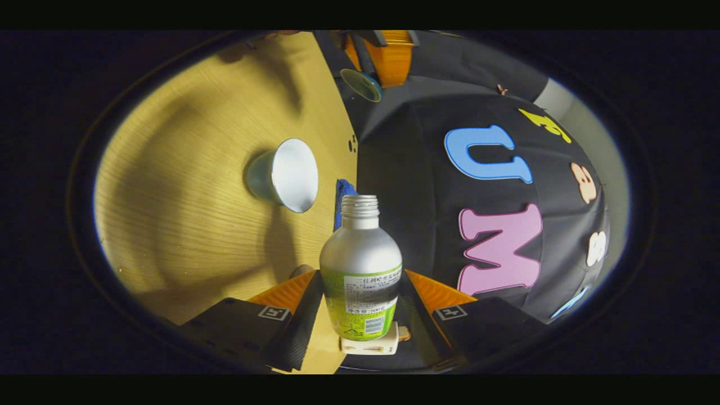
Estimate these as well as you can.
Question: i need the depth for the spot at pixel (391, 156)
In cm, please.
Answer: 58.2

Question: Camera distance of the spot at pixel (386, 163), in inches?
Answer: 23.0

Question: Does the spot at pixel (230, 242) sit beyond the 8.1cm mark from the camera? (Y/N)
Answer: Y

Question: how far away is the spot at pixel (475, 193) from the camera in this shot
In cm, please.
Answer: 44.1

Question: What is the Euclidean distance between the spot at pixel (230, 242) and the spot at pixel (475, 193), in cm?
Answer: 59.0

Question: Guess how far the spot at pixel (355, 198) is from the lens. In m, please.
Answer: 0.122

